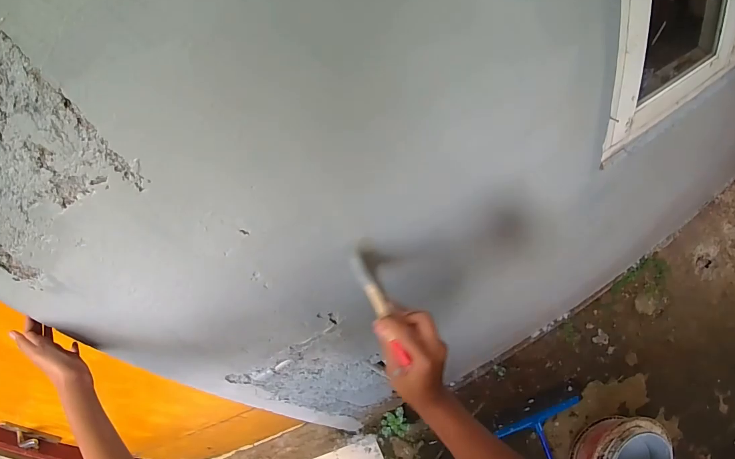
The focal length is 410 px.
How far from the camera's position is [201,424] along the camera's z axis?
4.171 ft

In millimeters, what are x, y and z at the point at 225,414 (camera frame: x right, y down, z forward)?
(-488, 644, 1266)

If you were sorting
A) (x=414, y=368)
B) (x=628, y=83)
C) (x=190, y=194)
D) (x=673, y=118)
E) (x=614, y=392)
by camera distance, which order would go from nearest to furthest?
(x=190, y=194), (x=414, y=368), (x=628, y=83), (x=673, y=118), (x=614, y=392)

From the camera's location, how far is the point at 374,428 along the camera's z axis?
157.4 cm

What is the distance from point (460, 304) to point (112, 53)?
88.7cm

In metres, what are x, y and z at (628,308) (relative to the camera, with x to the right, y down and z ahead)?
(1.142, 0.351, 1.518)

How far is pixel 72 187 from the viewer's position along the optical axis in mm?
335

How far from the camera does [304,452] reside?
159.1 cm

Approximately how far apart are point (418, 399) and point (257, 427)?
1297mm

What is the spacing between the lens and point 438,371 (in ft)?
1.73

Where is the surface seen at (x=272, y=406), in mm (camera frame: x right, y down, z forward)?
(-251, 472, 1005)

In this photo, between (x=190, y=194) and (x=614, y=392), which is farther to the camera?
(x=614, y=392)

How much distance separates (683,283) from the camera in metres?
1.44

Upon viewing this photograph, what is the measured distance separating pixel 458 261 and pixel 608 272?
104.3cm

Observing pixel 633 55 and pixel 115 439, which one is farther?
pixel 633 55

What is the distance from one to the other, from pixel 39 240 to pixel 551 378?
5.488 ft

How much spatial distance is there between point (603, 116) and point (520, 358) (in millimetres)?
1199

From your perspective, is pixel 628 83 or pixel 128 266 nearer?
pixel 128 266

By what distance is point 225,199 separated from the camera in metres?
0.43

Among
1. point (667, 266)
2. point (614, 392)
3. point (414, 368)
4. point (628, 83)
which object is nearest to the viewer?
point (414, 368)

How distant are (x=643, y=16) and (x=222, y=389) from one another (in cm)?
107.6

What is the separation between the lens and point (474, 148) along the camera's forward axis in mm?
523

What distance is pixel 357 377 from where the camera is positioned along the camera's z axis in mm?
1042
